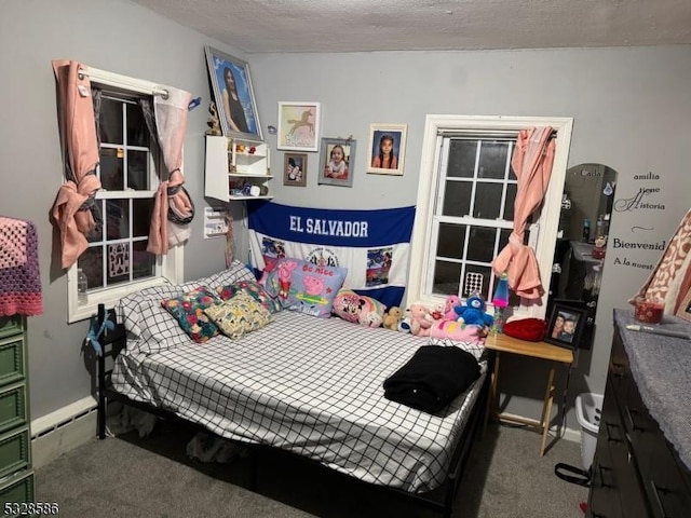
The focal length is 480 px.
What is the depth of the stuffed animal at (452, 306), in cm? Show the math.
Endpoints: (454, 295), (449, 320)
Real size ≈ 17.4 cm
Apparent size = √((454 - 449)² + (320 - 295)²) = 25 px
Depth = focal length · real size / apparent size = 480 · 17.4 / 25 = 334.1 cm
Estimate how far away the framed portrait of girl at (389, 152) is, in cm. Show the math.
Endpoints: (387, 123), (387, 174)
Real size ≈ 35.6 cm
Apparent size = 174 - 123 = 51 px
Depth = focal length · real size / apparent size = 480 · 35.6 / 51 = 335.1 cm
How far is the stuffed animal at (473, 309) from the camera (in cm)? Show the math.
Endpoints: (456, 315), (492, 315)
Real size ≈ 23.7 cm
Apparent size = 492 - 456 = 36 px
Depth = focal length · real size / apparent size = 480 · 23.7 / 36 = 316.0 cm
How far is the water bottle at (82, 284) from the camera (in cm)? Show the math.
Endpoints: (81, 268), (82, 305)
Real size ≈ 20.3 cm
Apparent size = √((82 - 81)² + (305 - 268)²) = 37 px
Depth = focal length · real size / apparent size = 480 · 20.3 / 37 = 263.4 cm
